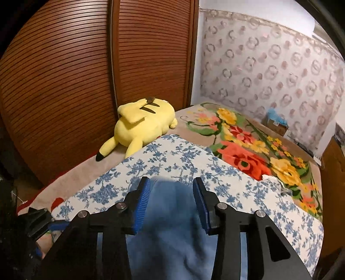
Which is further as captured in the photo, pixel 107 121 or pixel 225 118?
pixel 225 118

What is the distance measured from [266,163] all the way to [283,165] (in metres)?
0.185

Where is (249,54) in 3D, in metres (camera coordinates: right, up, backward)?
(1.010, 1.210, -1.211)

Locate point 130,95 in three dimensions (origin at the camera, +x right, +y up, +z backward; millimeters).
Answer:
(-237, 309, -722)

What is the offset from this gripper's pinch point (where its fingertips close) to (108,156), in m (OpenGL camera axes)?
(-0.328, -0.006, -0.526)

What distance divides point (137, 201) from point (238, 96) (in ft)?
6.568

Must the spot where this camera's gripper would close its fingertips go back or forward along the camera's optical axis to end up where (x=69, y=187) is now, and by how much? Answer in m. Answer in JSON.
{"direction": "forward", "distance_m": 0.367}

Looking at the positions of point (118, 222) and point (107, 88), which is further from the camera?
point (107, 88)

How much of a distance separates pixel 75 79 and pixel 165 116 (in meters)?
0.518

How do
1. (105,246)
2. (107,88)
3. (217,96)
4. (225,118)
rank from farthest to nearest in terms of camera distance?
(217,96) > (225,118) > (107,88) > (105,246)

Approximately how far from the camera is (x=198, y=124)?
96.1 cm

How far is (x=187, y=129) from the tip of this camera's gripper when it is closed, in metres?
0.784

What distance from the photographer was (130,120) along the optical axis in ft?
1.924

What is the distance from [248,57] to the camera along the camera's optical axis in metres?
1.243

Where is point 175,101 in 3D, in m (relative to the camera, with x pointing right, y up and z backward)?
(0.044, 0.395, -1.088)

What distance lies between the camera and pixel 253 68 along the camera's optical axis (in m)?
1.284

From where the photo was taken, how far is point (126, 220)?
2.71 inches

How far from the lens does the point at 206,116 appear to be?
1.081 metres

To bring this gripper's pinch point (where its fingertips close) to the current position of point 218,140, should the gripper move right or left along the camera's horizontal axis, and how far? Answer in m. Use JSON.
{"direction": "right", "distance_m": 0.316}

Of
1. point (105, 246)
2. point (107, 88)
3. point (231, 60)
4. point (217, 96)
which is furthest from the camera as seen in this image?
point (217, 96)

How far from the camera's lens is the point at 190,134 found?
85.1 cm

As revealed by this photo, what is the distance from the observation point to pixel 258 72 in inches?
49.88

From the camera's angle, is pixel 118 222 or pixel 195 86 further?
pixel 195 86

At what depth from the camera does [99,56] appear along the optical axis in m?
0.479

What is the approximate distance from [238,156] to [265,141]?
402 mm

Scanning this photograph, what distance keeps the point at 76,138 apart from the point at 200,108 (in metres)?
1.030
